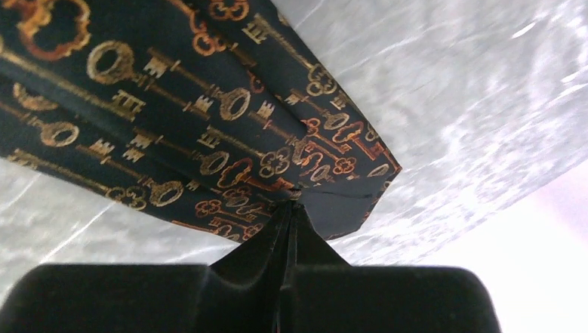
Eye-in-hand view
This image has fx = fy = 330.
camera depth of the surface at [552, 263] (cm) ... 31
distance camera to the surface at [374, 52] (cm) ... 10
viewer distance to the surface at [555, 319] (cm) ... 29
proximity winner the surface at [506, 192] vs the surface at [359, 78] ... surface at [359, 78]
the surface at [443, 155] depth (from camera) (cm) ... 18
